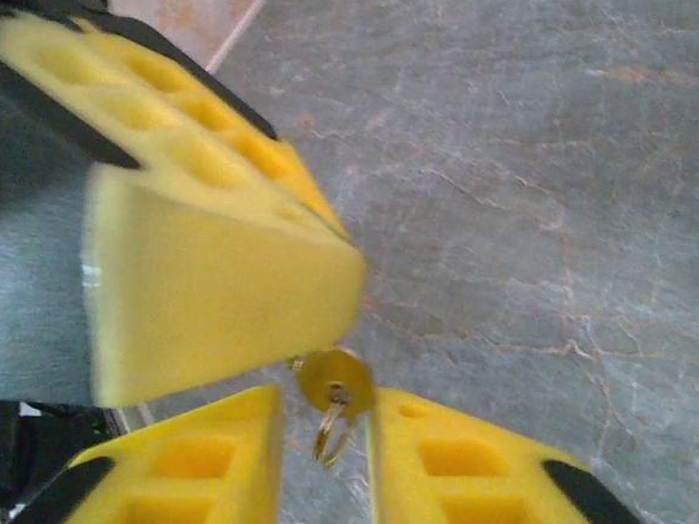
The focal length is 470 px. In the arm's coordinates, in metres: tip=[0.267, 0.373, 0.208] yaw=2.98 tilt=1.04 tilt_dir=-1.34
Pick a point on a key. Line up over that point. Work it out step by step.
Key: pixel (336, 380)
Spot straight below the gripper: (327, 408)
Offset right in the picture ≈ 0.009 m
Offset up in the picture ≈ 0.003 m
Picture right, in the arm's axes = (cos(yaw), sin(yaw)) = (cos(2.98), sin(2.98)) = (-0.987, 0.161)
Picture up, in the arm's axes = (-sin(yaw), cos(yaw)) = (-0.161, -0.987)
Move = offset right × picture right + offset up × picture up = 0.009 × (-0.987, 0.161) + 0.003 × (-0.161, -0.987) = (-0.009, -0.002) m
New position = tip + move = (0.267, 0.373) + (-0.009, -0.002) = (0.258, 0.371) m
Length of the move = √((-0.009)² + (-0.002)²) = 0.009 m
Already lined up (within 0.02 m)? 0.009 < 0.02, so yes
